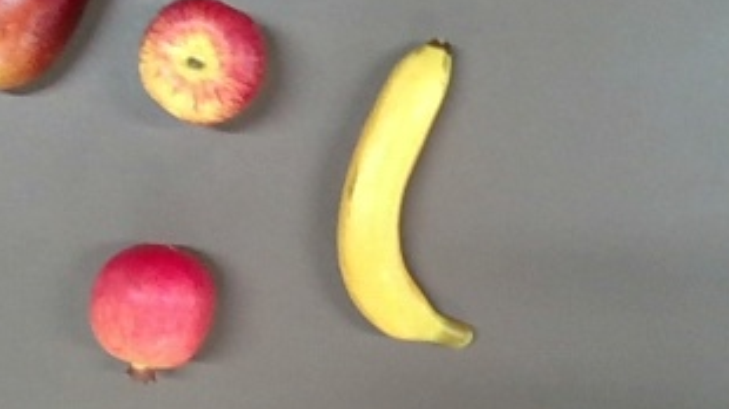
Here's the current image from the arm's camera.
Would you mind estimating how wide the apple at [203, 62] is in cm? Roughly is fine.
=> 7
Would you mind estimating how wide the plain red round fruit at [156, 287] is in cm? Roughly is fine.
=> 7
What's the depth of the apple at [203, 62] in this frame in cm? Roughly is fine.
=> 52
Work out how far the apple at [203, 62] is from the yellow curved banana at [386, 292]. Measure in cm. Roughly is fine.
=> 18
